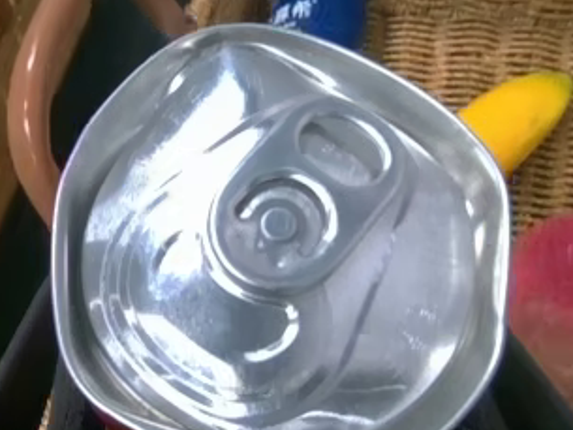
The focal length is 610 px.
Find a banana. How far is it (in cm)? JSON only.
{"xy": [513, 111], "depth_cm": 25.5}
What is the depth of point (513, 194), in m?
0.28
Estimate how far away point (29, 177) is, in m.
0.18
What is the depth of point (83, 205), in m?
0.10
